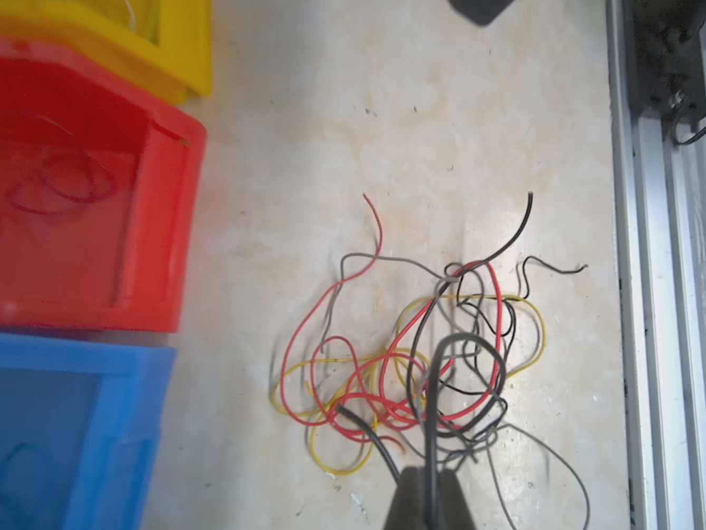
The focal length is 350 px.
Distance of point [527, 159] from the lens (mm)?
Around 261 mm.
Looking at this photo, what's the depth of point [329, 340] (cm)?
It's roughly 23.6 cm from the lens.
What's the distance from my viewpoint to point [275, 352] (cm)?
Its depth is about 23.5 cm.
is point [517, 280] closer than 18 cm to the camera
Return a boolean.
false
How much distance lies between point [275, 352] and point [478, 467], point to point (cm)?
Roughly 14.9 cm.
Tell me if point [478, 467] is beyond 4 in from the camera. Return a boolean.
true
